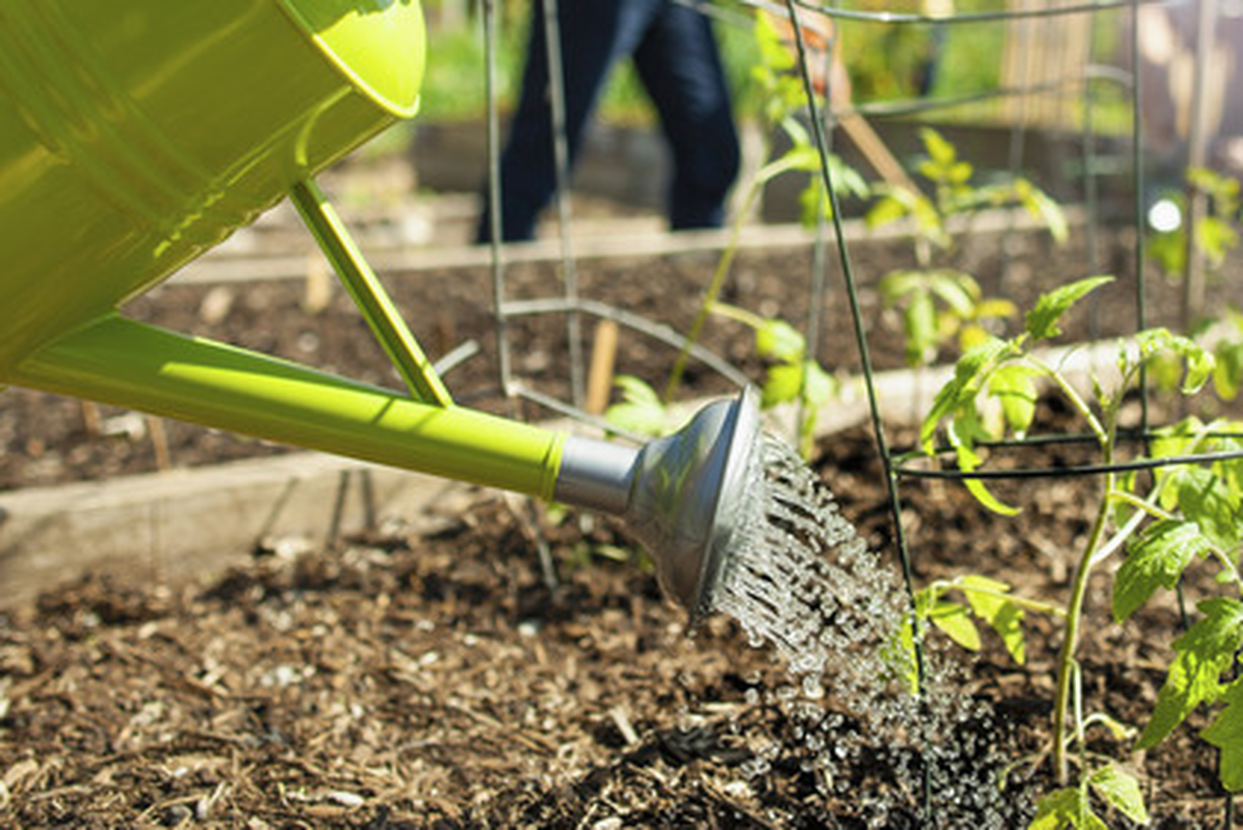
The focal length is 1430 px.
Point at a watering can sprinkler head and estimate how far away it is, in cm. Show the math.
Pixel: (677, 494)
Endpoints: (559, 500), (760, 488)
Size in the image = √((760 - 559)² + (500 - 488)²) = 201 px
Physical size ≈ 8.1 cm
Distance from the camera = focal length · physical size / size in the image = 1430 · 8.1 / 201 = 57.6 cm
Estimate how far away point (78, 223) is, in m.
0.544
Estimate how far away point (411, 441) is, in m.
0.583
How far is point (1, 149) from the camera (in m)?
0.529
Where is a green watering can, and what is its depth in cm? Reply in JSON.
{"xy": [107, 107], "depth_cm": 52.7}
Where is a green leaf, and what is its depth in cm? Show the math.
Pixel: (1197, 666)
Endpoints: (1147, 745), (1238, 601)
Size in the image = √((1238 - 1147)² + (745 - 601)²) = 170 px
Physical size ≈ 6.9 cm
Distance from the camera = focal length · physical size / size in the image = 1430 · 6.9 / 170 = 58.0 cm
